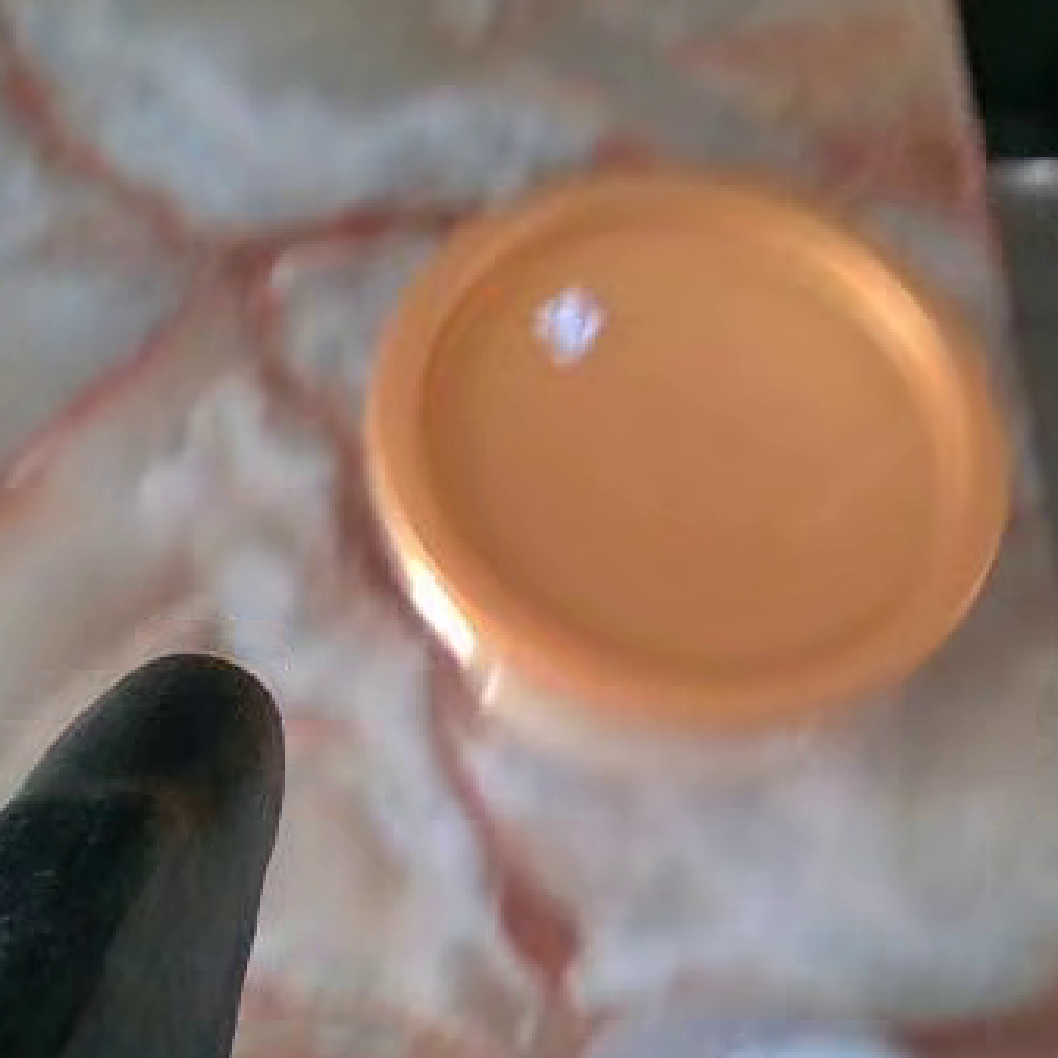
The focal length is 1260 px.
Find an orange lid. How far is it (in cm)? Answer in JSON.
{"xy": [693, 458], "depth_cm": 25.7}
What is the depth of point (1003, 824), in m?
0.288
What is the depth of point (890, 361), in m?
0.269
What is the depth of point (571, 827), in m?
0.275
